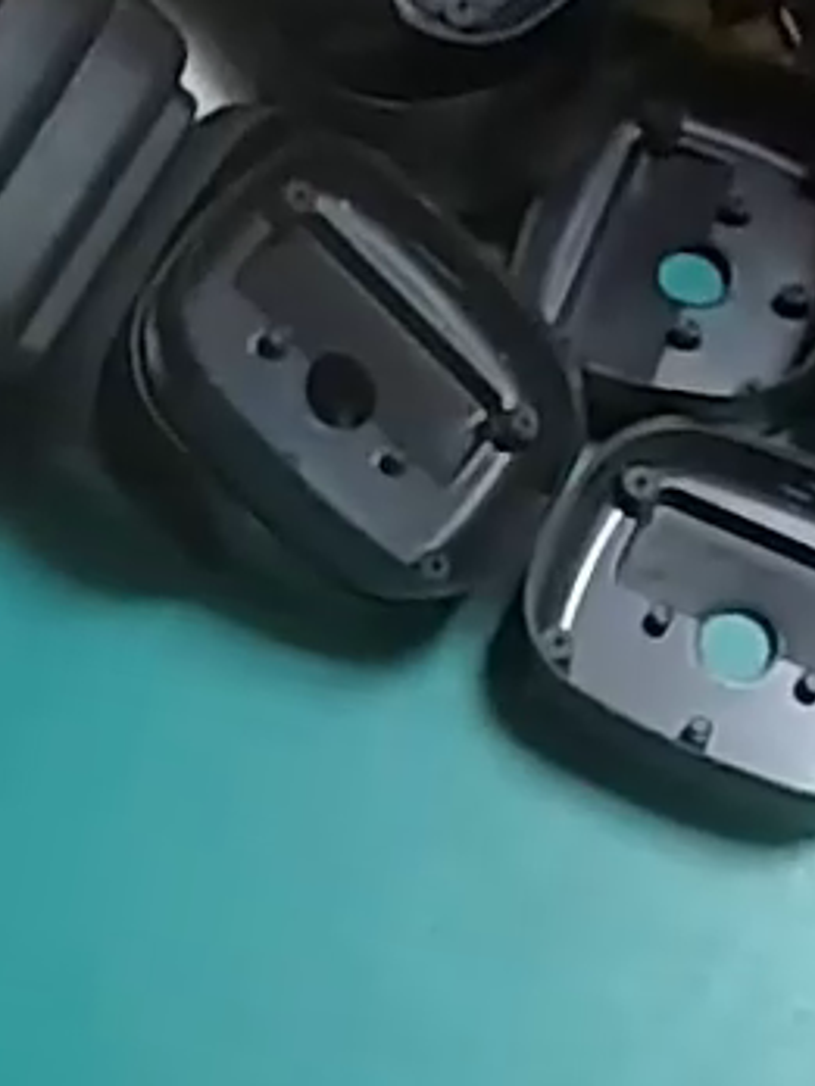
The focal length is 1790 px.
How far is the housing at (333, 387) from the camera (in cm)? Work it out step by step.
Edges: (188, 219), (535, 513)
Actual size ≈ 12.4 cm
Apparent size = √((535 − 188)² + (513 − 219)²) = 455 px
Distance from the camera = focal length × actual size ÷ apparent size = 1790 × 12.4 ÷ 455 = 48.8 cm
